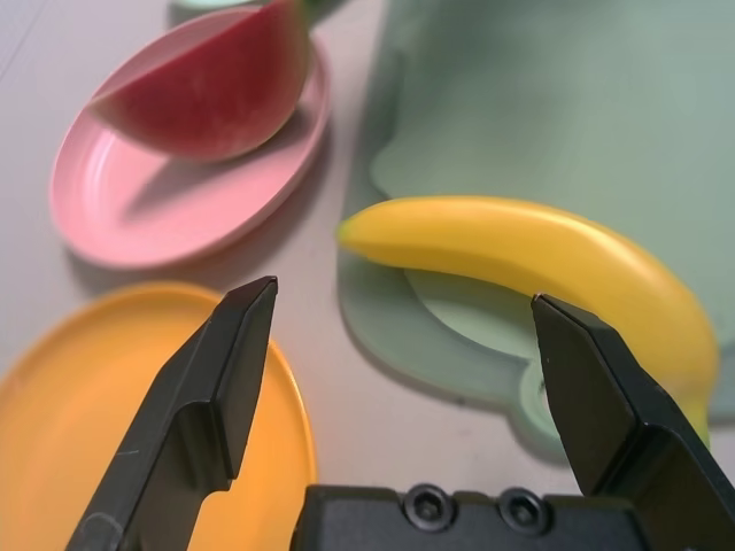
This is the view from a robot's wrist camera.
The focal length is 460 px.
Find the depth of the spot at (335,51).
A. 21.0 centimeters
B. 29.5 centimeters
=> B
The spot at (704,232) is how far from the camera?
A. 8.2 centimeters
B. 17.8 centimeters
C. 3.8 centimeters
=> B
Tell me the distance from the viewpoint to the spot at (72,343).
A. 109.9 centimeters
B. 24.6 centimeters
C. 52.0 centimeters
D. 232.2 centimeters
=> B
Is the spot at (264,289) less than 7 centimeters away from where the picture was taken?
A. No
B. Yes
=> A
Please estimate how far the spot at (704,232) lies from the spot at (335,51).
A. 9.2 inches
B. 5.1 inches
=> A
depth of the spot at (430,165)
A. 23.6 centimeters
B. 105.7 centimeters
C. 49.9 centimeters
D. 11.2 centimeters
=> A
